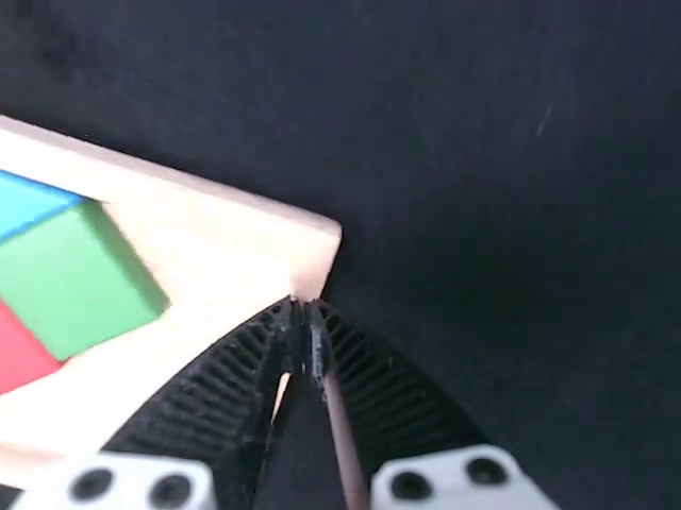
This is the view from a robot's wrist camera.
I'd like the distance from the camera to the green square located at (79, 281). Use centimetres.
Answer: 12.3 cm
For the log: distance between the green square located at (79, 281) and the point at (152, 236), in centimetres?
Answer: 2.1 cm
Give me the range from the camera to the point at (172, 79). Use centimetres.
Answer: 11.1 cm
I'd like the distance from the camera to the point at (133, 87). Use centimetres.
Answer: 11.2 cm
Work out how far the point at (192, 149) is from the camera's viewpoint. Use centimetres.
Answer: 11.8 cm
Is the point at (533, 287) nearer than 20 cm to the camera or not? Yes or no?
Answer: yes
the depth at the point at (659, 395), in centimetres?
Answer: 14.7 cm
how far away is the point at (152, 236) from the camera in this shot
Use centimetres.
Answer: 12.8 cm
